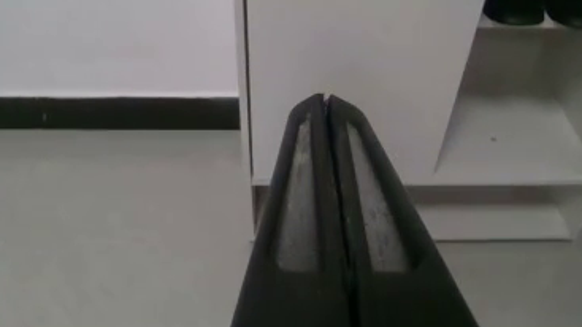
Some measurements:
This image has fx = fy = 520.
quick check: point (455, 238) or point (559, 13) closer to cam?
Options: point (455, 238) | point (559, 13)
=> point (559, 13)
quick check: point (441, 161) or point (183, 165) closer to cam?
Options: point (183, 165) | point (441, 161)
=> point (441, 161)
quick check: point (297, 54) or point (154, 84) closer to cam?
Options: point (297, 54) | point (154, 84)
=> point (297, 54)
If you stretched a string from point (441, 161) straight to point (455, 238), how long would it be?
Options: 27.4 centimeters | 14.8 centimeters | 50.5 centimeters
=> 14.8 centimeters
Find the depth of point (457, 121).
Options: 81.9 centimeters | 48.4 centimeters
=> 81.9 centimeters
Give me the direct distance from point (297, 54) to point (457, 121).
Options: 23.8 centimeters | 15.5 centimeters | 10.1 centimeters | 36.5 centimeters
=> 36.5 centimeters
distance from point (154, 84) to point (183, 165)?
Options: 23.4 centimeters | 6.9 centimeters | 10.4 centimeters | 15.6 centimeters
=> 15.6 centimeters
